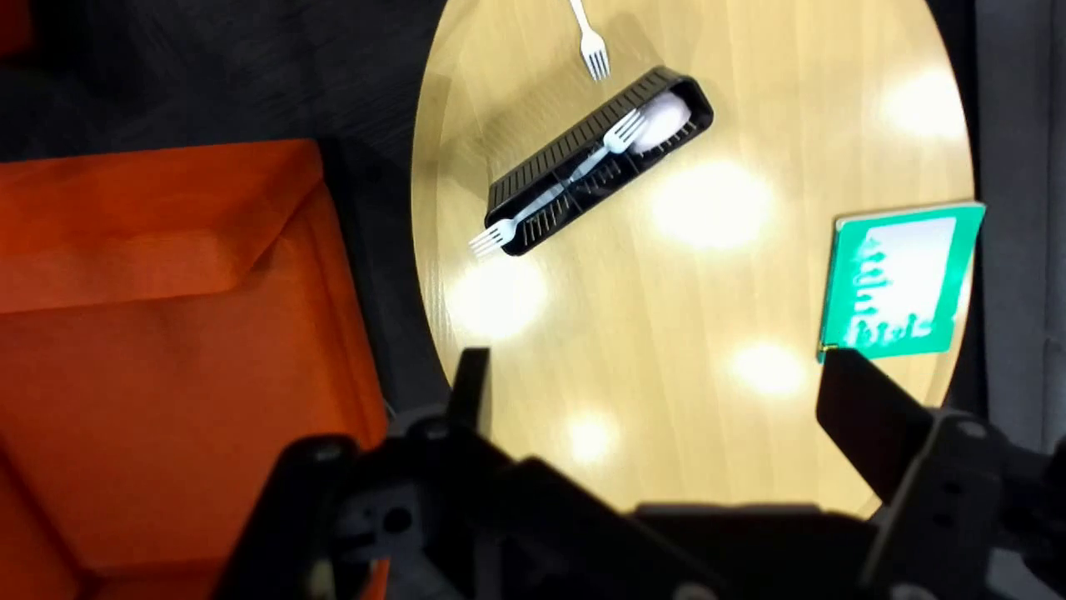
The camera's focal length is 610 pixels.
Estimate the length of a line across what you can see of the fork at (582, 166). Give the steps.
Physical size ≈ 25.4 cm
Edges: (475, 254), (645, 116)
Size in pixels = √((645 - 475)² + (254 - 116)²) = 219 px
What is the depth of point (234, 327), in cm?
93.9
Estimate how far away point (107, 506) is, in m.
1.099
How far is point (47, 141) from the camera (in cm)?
118.6
